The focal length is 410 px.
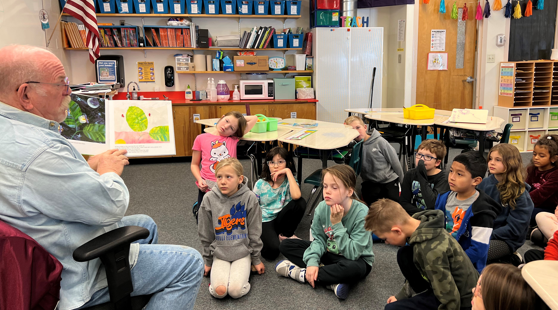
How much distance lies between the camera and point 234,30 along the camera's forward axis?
604cm

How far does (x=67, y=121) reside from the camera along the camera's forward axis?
1.88 metres

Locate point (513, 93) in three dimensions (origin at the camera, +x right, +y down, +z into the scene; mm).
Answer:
(3305, -869, 5746)

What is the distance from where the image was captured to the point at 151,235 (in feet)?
5.72

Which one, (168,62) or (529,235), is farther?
(168,62)

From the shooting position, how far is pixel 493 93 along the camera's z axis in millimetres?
6187

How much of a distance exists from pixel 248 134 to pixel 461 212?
1970 mm

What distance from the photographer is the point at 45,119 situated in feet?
4.38

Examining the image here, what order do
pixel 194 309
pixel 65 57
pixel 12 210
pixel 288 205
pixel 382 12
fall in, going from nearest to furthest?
pixel 12 210, pixel 194 309, pixel 288 205, pixel 65 57, pixel 382 12

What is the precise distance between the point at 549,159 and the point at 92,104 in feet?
9.55

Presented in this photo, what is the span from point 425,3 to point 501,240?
15.4ft

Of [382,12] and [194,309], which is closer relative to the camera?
[194,309]

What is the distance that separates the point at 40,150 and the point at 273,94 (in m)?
4.88

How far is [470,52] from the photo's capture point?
6.33 m

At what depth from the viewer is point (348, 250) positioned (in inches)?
87.8

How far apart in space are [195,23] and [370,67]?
103 inches

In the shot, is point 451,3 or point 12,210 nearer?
point 12,210

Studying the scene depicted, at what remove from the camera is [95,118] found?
1.93 m

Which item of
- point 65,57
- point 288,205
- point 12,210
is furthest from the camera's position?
point 65,57

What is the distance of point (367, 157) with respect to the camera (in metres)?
3.49

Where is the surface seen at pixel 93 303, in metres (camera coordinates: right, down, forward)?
(-0.60, 0.48, 1.32)

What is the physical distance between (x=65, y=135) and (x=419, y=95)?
18.3 ft

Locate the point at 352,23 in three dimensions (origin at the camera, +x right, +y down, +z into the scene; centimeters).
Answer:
(113, -202, 628)
